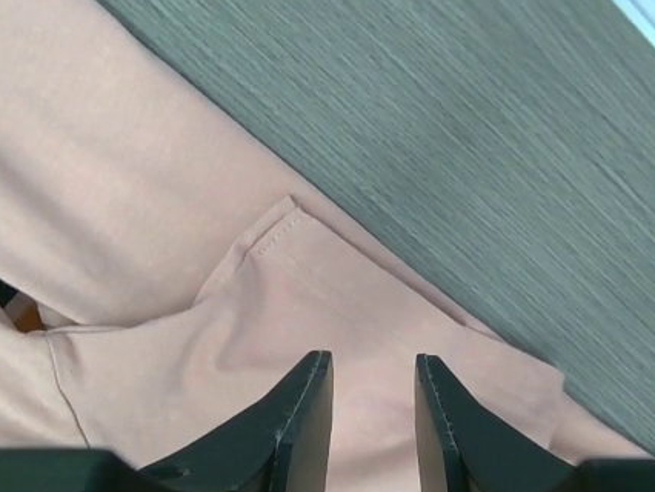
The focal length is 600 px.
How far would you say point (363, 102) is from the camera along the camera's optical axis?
267 millimetres

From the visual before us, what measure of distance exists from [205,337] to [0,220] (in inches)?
3.68

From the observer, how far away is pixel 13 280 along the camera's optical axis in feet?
0.838

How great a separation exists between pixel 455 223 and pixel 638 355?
0.111 meters

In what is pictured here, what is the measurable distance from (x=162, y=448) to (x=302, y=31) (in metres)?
0.188

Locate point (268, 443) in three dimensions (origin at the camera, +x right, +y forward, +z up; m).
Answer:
(-0.008, 0.085, -0.028)

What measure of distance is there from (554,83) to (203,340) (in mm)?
194

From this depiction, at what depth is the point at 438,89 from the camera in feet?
0.882

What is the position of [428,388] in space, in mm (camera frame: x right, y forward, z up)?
(19, 112, -27)

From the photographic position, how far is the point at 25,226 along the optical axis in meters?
0.256

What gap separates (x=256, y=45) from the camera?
0.867 ft

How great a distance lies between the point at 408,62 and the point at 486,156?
54 mm

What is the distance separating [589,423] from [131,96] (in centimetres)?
25.1

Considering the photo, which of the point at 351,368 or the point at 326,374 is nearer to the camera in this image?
the point at 326,374

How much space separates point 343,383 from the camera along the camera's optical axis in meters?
0.264

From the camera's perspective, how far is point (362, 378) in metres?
0.265

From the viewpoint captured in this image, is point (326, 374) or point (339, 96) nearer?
point (326, 374)

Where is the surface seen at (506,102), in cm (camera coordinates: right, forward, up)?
(8.1, 27.1, 6.5)

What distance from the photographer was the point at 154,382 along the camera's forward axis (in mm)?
258

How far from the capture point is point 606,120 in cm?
27.4

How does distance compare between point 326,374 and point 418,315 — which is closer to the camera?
point 326,374
